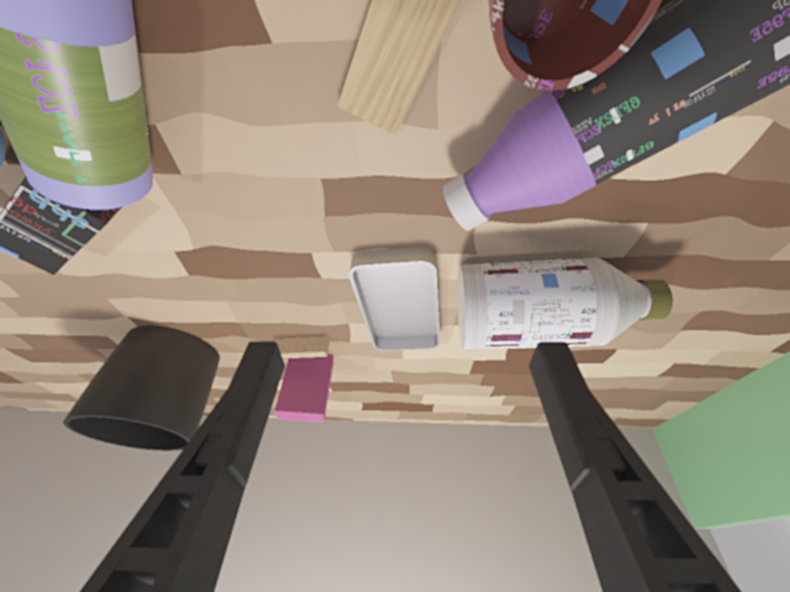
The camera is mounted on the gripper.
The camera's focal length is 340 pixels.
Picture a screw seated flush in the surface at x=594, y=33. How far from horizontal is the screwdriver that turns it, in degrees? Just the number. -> 7
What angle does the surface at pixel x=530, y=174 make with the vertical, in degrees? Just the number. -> 58
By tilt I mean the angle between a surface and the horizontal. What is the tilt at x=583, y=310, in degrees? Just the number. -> 44
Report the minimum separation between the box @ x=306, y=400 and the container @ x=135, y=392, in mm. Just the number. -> 80
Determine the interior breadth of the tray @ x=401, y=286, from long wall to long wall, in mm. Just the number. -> 63
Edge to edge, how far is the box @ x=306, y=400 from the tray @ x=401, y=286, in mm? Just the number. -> 67
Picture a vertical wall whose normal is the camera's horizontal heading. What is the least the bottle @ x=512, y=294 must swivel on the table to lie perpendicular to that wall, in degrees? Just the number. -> 82
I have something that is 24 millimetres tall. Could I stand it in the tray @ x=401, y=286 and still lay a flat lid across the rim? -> No
